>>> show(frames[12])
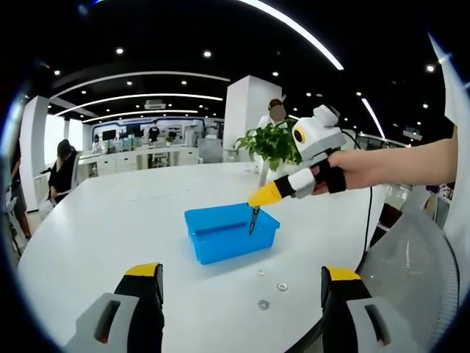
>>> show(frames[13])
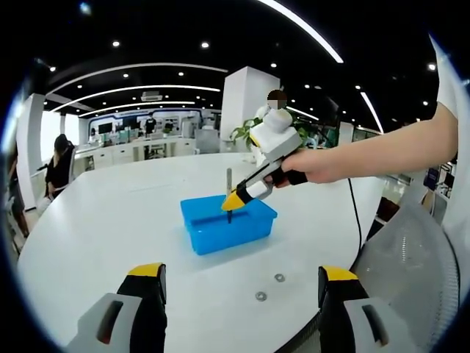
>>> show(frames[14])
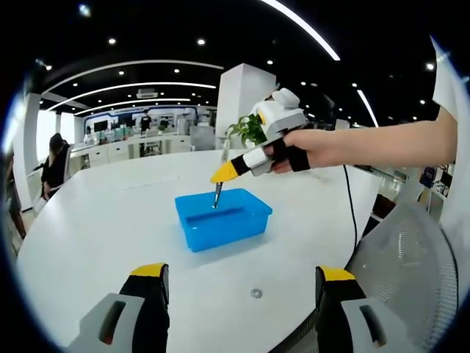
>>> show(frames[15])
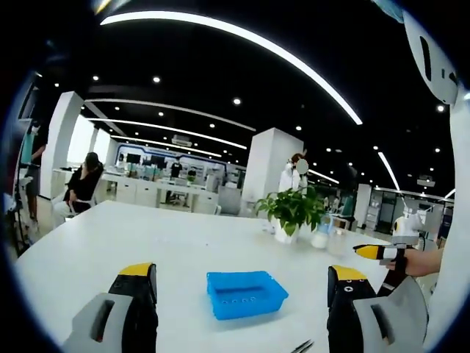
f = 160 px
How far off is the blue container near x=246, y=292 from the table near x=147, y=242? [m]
0.409 metres.

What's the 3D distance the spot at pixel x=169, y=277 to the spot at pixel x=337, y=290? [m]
0.413 metres.

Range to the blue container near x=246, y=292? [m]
0.348 metres.

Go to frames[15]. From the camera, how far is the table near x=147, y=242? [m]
0.492 metres.

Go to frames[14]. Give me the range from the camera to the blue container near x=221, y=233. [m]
0.252 metres.

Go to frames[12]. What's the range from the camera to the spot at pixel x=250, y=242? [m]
0.274 metres.

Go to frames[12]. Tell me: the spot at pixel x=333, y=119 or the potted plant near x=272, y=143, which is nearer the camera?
The spot at pixel x=333, y=119.

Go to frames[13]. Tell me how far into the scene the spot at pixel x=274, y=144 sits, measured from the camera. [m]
0.224 metres.

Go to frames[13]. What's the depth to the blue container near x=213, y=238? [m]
0.241 metres.

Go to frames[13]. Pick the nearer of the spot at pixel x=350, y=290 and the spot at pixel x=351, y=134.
The spot at pixel x=350, y=290.

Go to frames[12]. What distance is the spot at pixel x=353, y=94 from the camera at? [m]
2.383 metres.

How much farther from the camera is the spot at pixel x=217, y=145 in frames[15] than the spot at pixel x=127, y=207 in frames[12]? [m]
4.602 metres.

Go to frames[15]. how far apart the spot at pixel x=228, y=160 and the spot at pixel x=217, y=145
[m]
0.697 metres.

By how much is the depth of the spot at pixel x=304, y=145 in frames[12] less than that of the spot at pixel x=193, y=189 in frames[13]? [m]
0.272 metres.

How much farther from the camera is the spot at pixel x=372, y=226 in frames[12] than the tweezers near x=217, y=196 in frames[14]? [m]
0.117 metres.

